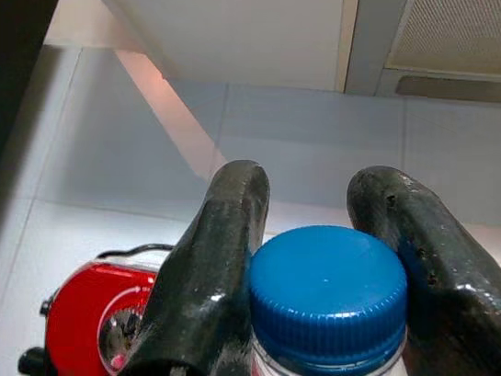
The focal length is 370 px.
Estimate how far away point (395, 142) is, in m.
0.606
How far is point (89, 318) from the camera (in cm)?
32.7
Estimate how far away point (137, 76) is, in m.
0.695
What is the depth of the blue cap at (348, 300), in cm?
6.0
